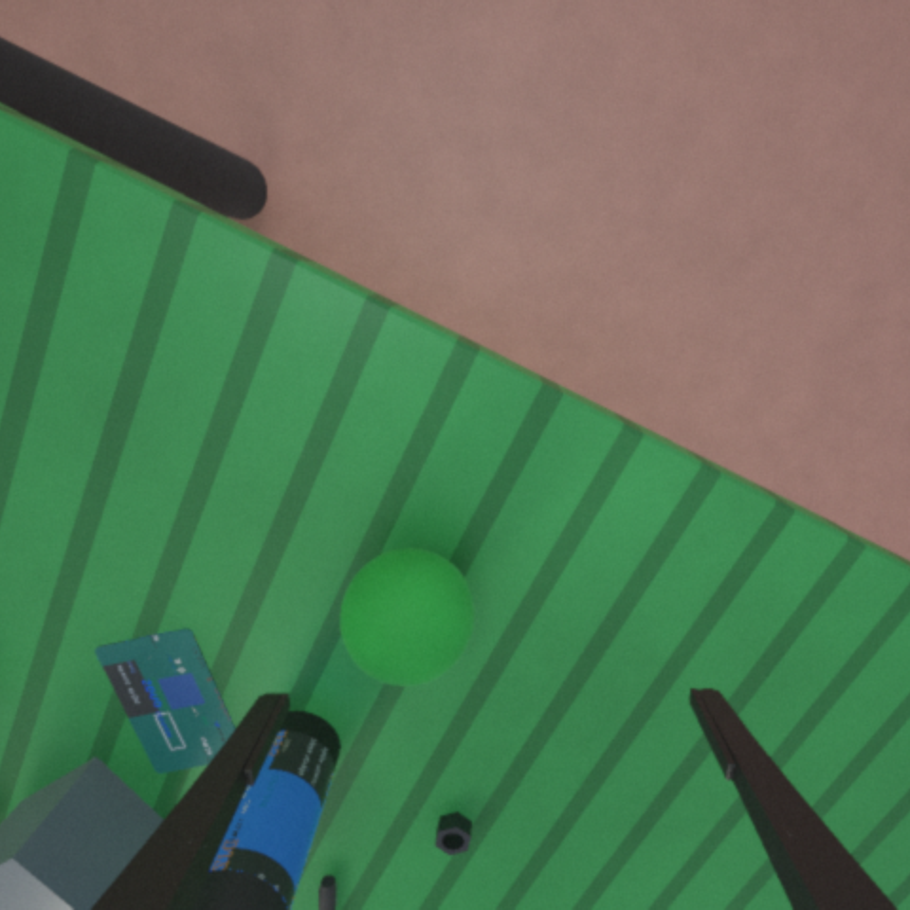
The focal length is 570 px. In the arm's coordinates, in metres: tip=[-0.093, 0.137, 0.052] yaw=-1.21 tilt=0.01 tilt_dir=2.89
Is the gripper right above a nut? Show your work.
Nut: pixel (457, 838)
Going straight down, the gripper lands at: (490, 515)
Offset right in the image ≈ -0.022 m
Offset up in the image ≈ -0.205 m
Image right, in the arm's axes = (cos(yaw), sin(yaw)) = (cos(-1.21), sin(-1.21)) = (0.353, -0.936)
Image up, in the arm's axes = (-sin(yaw), cos(yaw)) = (0.936, 0.353)
Move = offset right * image right + offset up * image up = -0.022 * (0.353, -0.936) + (-0.205) * (0.936, 0.353) = (-0.200, -0.052) m
Goal = tip + move = (-0.093, 0.137) + (-0.200, -0.052) = (-0.293, 0.085) m
Length of the move = sqrt((-0.200)^2 + (-0.052)^2) = 0.207 m
Lined up (within 0.02 m)? 0.207 >= 0.02, so no
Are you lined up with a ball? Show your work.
Ball: pixel (406, 617)
Going straight down, the gripper lands at: (490, 515)
Offset right in the image ≈ -0.034 m
Offset up in the image ≈ -0.020 m
Image right, in the arm's axes = (cos(yaw), sin(yaw)) = (cos(-1.21), sin(-1.21)) = (0.353, -0.936)
Image up, in the arm's axes = (-sin(yaw), cos(yaw)) = (0.936, 0.353)
Move = offset right * image right + offset up * image up = -0.034 * (0.353, -0.936) + (-0.020) * (0.936, 0.353) = (-0.031, 0.025) m
Goal = tip + move = (-0.093, 0.137) + (-0.031, 0.025) = (-0.124, 0.162) m
Length of the move = sqrt((-0.031)^2 + 0.025^2) = 0.040 m
Lined up (within 0.02 m)? 0.040 >= 0.02, so no
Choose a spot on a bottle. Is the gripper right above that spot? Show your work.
Bottle: pixel (275, 821)
Going straight down, the gripper lands at: (490, 515)
Offset right in the image ≈ -0.096 m
Offset up in the image ≈ -0.118 m
Image right, in the arm's axes = (cos(yaw), sin(yaw)) = (cos(-1.21), sin(-1.21)) = (0.353, -0.936)
Image up, in the arm's axes = (-sin(yaw), cos(yaw)) = (0.936, 0.353)
Move = offset right * image right + offset up * image up = -0.096 * (0.353, -0.936) + (-0.118) * (0.936, 0.353) = (-0.144, 0.048) m
Goal = tip + move = (-0.093, 0.137) + (-0.144, 0.048) = (-0.237, 0.185) m
Length of the move = sqrt((-0.144)^2 + 0.048^2) = 0.152 m
Lined up (within 0.02 m)? 0.152 >= 0.02, so no
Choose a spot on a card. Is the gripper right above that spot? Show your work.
Card: pixel (169, 698)
Going straight down, the gripper lands at: (490, 515)
Offset right in the image ≈ -0.174 m
Offset up in the image ≈ -0.105 m
Image right, in the arm's axes = (cos(yaw), sin(yaw)) = (cos(-1.21), sin(-1.21)) = (0.353, -0.936)
Image up, in the arm's axes = (-sin(yaw), cos(yaw)) = (0.936, 0.353)
Move = offset right * image right + offset up * image up = -0.174 * (0.353, -0.936) + (-0.105) * (0.936, 0.353) = (-0.160, 0.126) m
Goal = tip + move = (-0.093, 0.137) + (-0.160, 0.126) = (-0.253, 0.263) m
Length of the move = sqrt((-0.160)^2 + 0.126^2) = 0.204 m
Lined up (within 0.02 m)? 0.204 >= 0.02, so no
